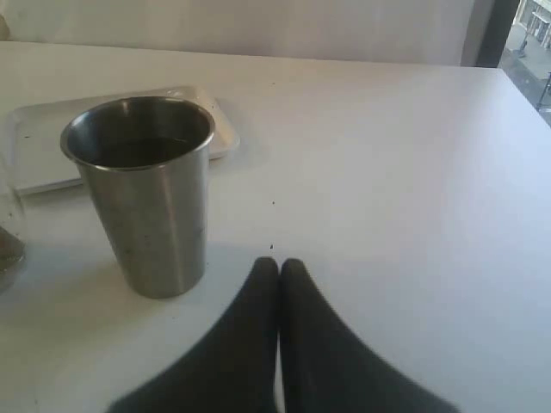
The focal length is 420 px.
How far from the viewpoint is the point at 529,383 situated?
0.852ft

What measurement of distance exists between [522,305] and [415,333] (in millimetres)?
86

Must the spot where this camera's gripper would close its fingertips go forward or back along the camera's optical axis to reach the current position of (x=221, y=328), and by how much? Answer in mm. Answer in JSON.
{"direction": "back", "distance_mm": 40}

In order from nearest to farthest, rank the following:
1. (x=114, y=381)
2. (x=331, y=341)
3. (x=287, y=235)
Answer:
(x=331, y=341), (x=114, y=381), (x=287, y=235)

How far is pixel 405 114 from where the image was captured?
558 mm

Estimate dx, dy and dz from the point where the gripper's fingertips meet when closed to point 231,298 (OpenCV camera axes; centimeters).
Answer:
(-3.3, 4.7, 18.9)

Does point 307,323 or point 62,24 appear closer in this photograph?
point 307,323

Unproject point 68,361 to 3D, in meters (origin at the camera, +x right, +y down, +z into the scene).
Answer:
(-0.129, 0.109, 0.269)

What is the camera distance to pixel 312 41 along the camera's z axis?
2.289 ft

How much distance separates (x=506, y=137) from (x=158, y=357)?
455mm

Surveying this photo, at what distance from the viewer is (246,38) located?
2.311 ft

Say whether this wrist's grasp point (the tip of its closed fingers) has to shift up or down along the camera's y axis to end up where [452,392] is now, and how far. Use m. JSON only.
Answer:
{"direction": "down", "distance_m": 0.088}

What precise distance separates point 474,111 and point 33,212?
528mm

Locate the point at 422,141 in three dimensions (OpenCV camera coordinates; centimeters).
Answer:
(17.4, -5.5, 50.0)

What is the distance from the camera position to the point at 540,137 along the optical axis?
510 millimetres

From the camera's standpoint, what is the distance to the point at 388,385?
0.204 ft

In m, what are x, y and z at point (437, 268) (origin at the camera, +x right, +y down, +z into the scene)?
(0.129, 0.063, 0.337)

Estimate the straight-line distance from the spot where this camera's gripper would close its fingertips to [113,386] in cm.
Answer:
18.8

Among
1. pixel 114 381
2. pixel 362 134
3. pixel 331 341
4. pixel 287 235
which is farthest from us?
pixel 362 134

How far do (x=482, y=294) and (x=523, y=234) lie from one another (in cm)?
9.0

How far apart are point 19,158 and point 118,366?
0.283 metres

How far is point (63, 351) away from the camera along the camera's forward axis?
0.275 metres

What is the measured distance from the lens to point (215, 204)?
1.310 feet

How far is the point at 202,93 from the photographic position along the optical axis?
1.887ft

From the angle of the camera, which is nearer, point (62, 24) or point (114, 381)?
point (114, 381)

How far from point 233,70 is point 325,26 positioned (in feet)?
0.536

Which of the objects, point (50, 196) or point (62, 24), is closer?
point (50, 196)
